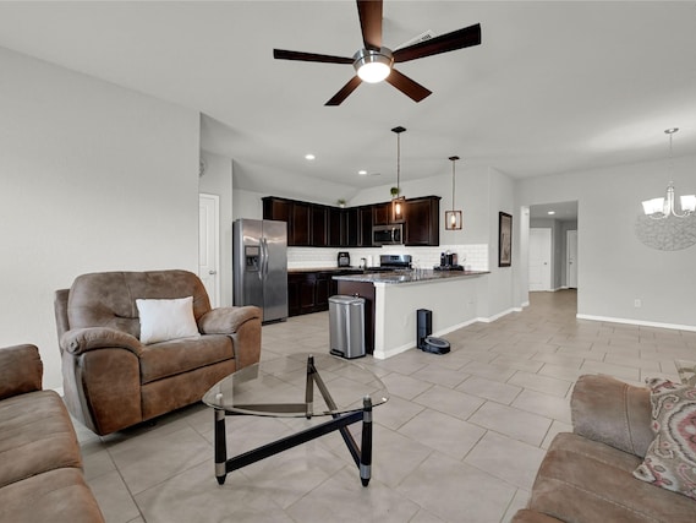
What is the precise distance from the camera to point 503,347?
4086 mm

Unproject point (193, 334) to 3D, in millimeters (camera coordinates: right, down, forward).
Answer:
(-1270, 603, 2574)

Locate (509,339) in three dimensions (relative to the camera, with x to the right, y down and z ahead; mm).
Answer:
(2225, 1085, 4443)

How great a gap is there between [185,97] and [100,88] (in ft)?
2.28

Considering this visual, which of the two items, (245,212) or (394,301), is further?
(245,212)

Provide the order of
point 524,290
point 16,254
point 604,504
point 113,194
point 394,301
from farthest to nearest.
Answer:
point 524,290 > point 394,301 > point 113,194 > point 16,254 > point 604,504

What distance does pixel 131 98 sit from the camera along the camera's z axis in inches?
119

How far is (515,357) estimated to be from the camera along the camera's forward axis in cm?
370

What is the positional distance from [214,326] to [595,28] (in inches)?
141

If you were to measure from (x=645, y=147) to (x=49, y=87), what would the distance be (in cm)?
703

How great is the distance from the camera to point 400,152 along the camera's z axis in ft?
16.1

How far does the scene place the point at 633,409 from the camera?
116cm

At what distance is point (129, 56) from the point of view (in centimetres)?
251

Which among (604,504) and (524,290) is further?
(524,290)

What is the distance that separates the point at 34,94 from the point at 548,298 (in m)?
10.4

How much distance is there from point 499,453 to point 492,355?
6.54ft

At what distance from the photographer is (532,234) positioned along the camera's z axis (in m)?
10.3

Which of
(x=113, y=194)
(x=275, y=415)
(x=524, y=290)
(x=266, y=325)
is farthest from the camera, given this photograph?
(x=524, y=290)

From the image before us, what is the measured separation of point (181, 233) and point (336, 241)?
171 inches

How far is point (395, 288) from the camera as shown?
3817 millimetres

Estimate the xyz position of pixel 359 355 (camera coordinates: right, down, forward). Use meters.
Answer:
(0.12, 1.08, 3.65)

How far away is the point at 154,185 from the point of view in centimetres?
316

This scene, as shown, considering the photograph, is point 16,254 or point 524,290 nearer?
point 16,254
